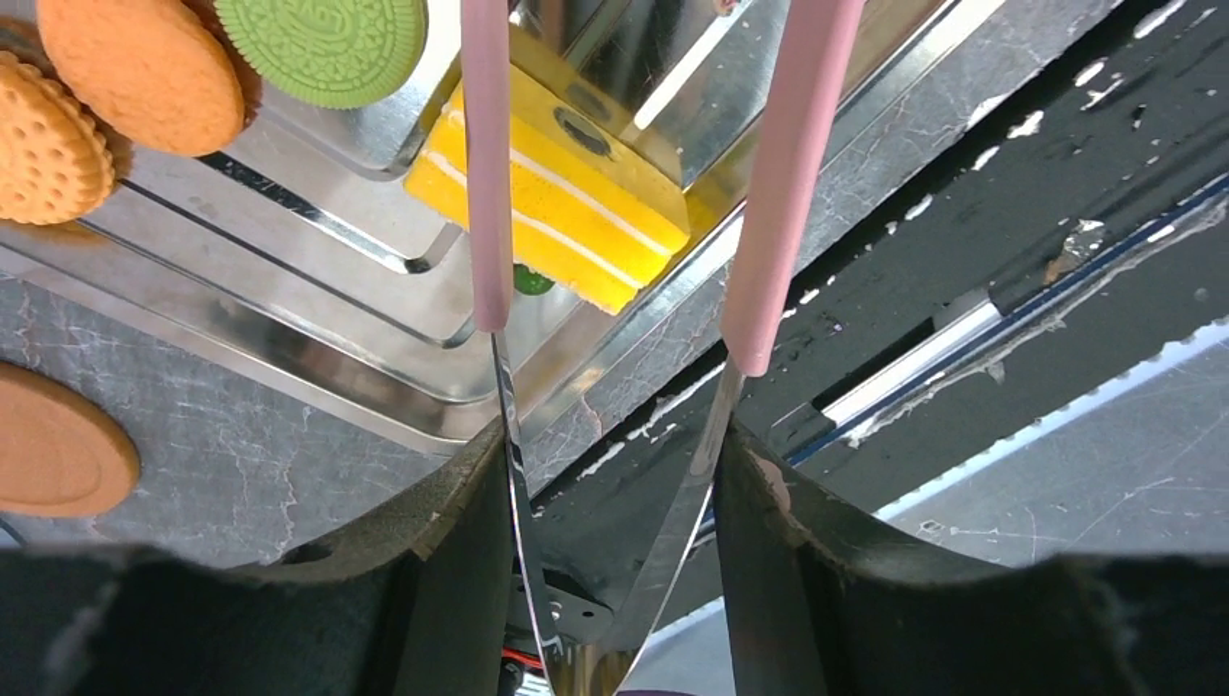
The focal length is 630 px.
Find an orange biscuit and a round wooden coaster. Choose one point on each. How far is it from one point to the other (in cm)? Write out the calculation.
Orange biscuit: pixel (138, 58), depth: about 14.5 cm
Round wooden coaster: pixel (70, 467), depth: about 24.5 cm
Gap across the image: about 15.6 cm
Depth gap = 24.5 - 14.5 = 10.0 cm
Total distance = sqrt(gap across the image^2 + depth gap^2) = sqrt(15.6^2 + 10.0^2) = 18.5 cm
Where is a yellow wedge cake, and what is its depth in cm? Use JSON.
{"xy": [599, 209], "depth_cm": 15.2}
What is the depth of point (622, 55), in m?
0.155
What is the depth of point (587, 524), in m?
0.285
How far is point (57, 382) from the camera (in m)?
0.224
